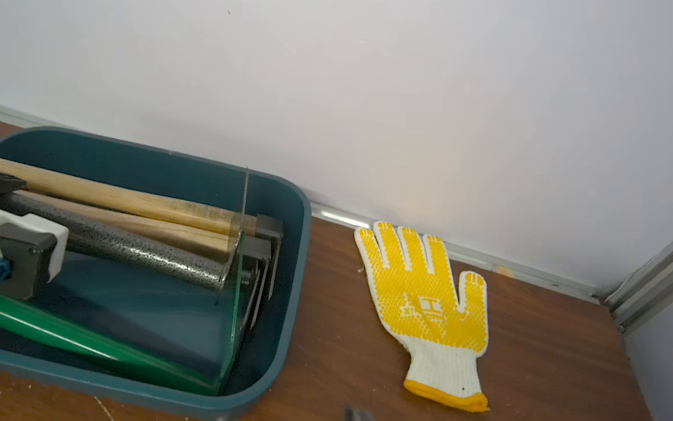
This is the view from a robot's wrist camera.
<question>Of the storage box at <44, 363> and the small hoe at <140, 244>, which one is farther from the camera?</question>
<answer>The small hoe.</answer>
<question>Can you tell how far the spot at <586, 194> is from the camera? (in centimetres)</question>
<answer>45.3 centimetres.</answer>
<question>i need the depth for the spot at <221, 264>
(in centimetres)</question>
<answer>36.9 centimetres.</answer>
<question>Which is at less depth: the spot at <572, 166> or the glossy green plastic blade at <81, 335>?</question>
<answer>The glossy green plastic blade at <81, 335>.</answer>
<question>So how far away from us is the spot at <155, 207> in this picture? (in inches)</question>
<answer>14.9 inches.</answer>
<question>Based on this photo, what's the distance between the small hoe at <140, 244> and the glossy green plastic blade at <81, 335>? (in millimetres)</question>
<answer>92 millimetres.</answer>
